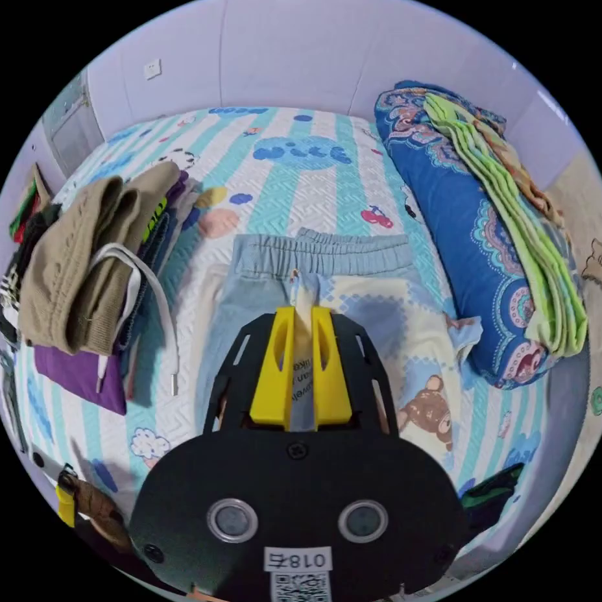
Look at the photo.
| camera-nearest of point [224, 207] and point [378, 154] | Point [224, 207] |
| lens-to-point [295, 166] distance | 34.0cm |
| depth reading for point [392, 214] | 32.3cm |
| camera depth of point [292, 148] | 36.7cm |
